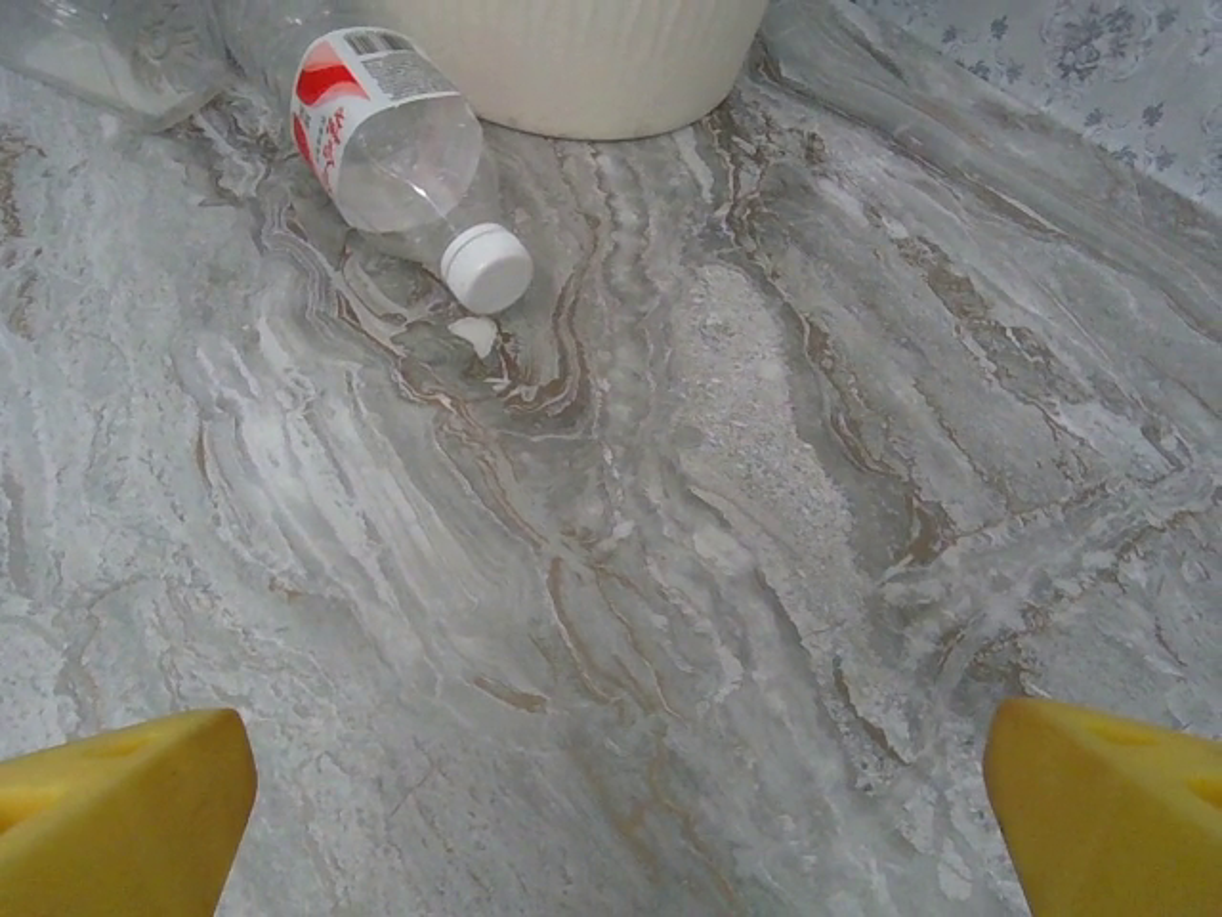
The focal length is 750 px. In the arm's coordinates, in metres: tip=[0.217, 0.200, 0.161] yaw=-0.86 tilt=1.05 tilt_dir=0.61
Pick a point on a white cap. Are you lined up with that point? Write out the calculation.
White cap: at (485, 262)
Spot straight below the gripper: (537, 867)
Error right in the picture ≈ -0.031 m
Error up in the picture ≈ 0.188 m
Picture right, in the arm's axes = (cos(yaw), sin(yaw)) = (cos(-0.86), sin(-0.86)) = (0.652, -0.758)
Picture up, in the arm's axes = (-sin(yaw), cos(yaw)) = (0.758, 0.652)
Move = error right × picture right + error up × picture up = -0.031 × (0.652, -0.758) + 0.188 × (0.758, 0.652) = (0.122, 0.146) m
Goal = tip + move = (0.217, 0.200) + (0.122, 0.146) = (0.339, 0.346) m
Distance to move = √(0.122² + 0.146²) = 0.190 m
Lined up (within 0.02 m)? 0.190 ≥ 0.02, so no
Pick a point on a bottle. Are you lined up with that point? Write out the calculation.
Bottle: at (384, 128)
Spot straight below the gripper: (537, 867)
Error right in the picture ≈ -0.073 m
Error up in the picture ≈ 0.237 m
Picture right, in the arm's axes = (cos(yaw), sin(yaw)) = (cos(-0.86), sin(-0.86)) = (0.652, -0.758)
Picture up, in the arm's axes = (-sin(yaw), cos(yaw)) = (0.758, 0.652)
Move = error right × picture right + error up × picture up = -0.073 × (0.652, -0.758) + 0.237 × (0.758, 0.652) = (0.132, 0.210) m
Goal = tip + move = (0.217, 0.200) + (0.132, 0.210) = (0.349, 0.410) m
Distance to move = √(0.132² + 0.210²) = 0.248 m
Lined up (within 0.02 m)? 0.248 ≥ 0.02, so no
